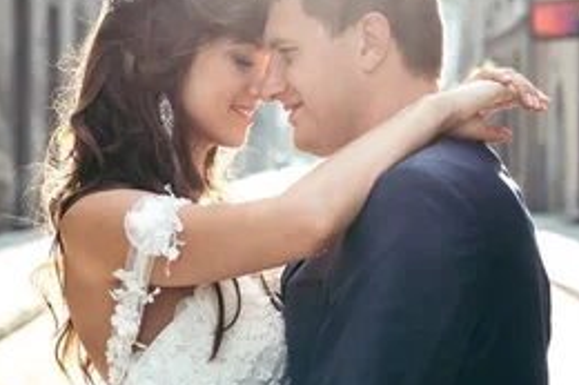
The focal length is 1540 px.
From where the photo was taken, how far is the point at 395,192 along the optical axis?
1.98 m

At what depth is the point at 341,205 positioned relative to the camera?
2168mm

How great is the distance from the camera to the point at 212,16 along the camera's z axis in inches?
105

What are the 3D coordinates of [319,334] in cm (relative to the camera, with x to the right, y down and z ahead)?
(4, 19, 207)

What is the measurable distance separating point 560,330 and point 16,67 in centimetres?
1666

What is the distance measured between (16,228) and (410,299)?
85.6ft

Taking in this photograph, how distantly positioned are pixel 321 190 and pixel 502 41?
1697 inches

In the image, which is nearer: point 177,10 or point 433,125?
point 433,125

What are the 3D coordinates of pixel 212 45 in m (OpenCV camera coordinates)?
(-0.14, -0.26, 2.71)

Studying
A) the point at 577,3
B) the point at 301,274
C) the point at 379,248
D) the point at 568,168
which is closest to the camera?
the point at 379,248

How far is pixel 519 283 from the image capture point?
200 cm

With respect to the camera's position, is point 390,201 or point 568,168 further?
point 568,168

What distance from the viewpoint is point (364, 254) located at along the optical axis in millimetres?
1979

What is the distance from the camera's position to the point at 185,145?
9.07 ft

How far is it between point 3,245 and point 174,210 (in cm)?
2038

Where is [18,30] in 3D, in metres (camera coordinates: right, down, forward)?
(-4.78, -2.87, 27.23)

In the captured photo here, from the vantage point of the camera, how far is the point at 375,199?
6.57ft

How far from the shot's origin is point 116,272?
96.1 inches

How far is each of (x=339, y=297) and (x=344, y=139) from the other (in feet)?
1.44

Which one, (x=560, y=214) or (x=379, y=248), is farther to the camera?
(x=560, y=214)

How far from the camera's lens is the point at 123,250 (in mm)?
2438

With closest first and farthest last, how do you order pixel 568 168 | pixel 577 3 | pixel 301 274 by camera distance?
pixel 301 274
pixel 577 3
pixel 568 168

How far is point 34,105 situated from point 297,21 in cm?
2606
